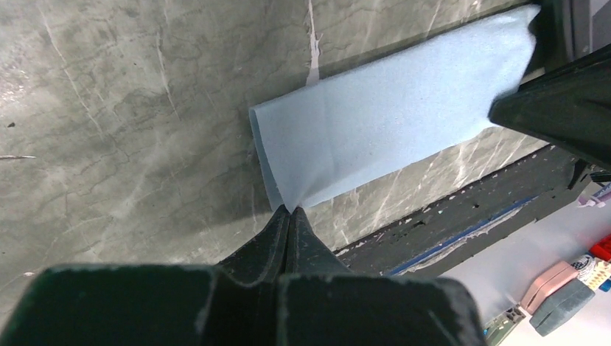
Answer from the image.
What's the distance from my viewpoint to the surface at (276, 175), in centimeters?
It's about 13.1 cm away.
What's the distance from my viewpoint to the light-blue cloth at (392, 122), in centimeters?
It's about 14.2 cm away.
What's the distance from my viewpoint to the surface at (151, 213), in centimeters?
It's about 12.4 cm away.
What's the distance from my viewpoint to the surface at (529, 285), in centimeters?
It's about 57.8 cm away.
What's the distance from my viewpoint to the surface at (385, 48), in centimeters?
It's about 12.6 cm away.
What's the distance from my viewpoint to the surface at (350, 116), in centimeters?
It's about 13.2 cm away.
